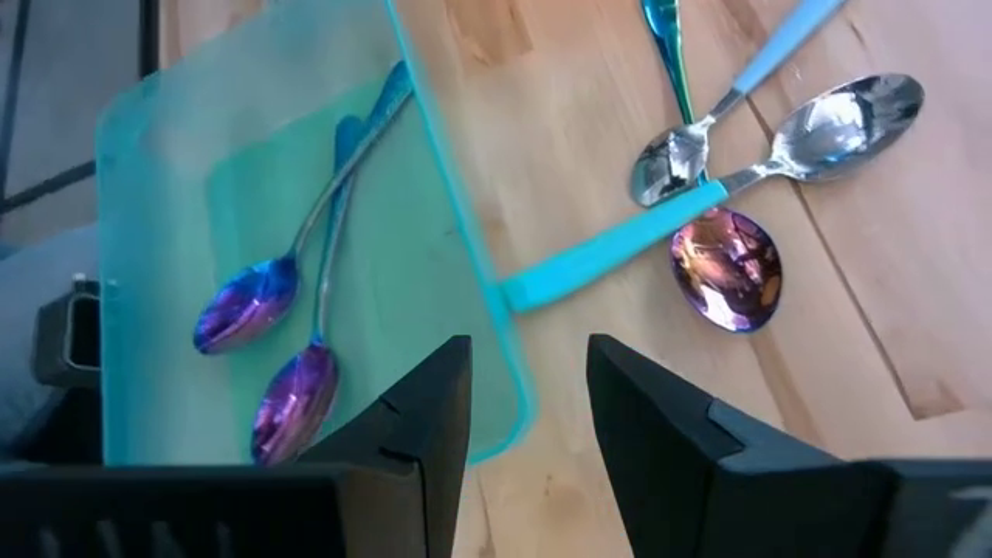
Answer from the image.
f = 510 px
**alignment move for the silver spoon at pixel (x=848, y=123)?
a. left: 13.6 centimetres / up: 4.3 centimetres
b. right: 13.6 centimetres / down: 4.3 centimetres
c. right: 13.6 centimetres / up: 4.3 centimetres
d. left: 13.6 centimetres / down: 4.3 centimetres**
c

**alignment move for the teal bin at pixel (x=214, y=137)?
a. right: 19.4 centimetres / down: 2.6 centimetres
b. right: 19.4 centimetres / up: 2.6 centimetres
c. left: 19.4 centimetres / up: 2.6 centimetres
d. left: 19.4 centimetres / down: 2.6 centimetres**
c

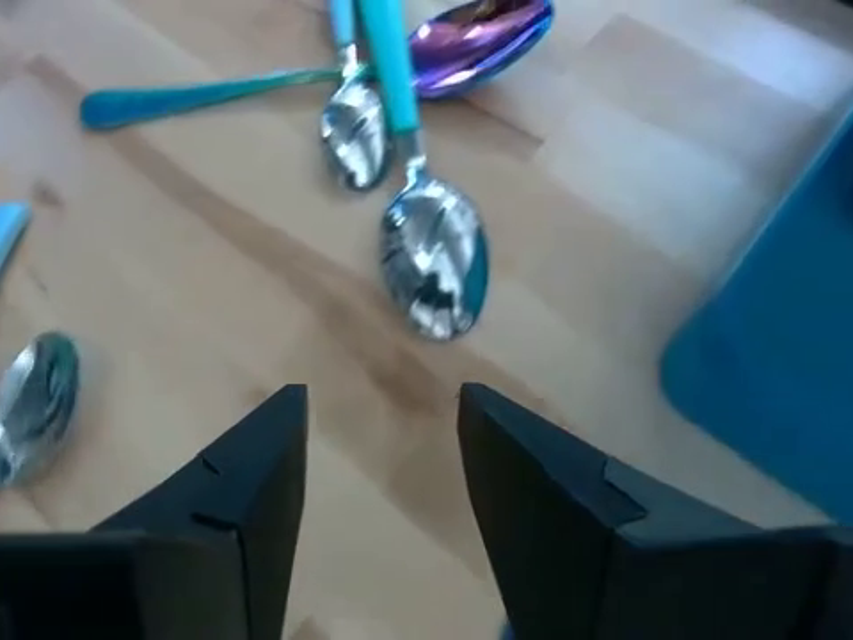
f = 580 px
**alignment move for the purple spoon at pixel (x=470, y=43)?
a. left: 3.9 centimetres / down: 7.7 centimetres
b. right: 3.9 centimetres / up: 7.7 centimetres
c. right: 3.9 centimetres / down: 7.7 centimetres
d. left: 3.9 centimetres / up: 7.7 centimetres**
b

